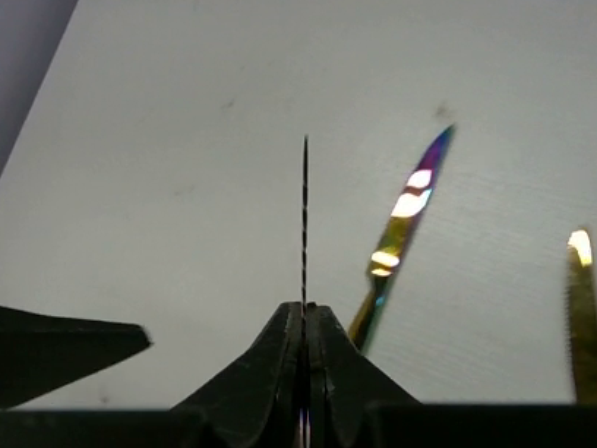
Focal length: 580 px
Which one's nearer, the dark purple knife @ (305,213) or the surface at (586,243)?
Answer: The surface at (586,243)
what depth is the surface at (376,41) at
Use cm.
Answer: About 45.0 cm
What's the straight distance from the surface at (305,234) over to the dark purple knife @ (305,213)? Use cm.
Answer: About 1.7 cm
